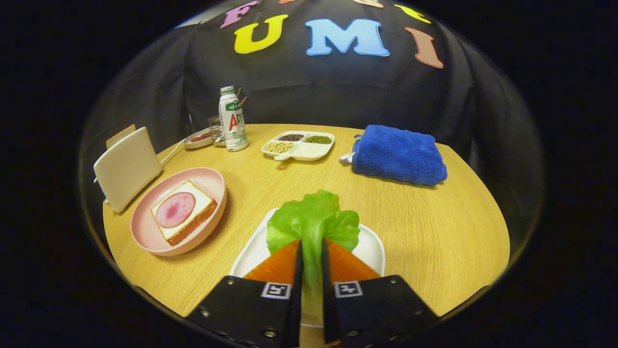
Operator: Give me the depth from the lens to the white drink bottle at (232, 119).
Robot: 33.7 cm
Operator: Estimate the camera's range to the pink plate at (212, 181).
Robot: 24.3 cm
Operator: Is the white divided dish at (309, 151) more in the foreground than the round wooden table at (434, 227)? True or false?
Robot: false
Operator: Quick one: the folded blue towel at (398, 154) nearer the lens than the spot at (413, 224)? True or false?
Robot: false
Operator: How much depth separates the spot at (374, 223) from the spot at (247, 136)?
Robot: 31.2 cm
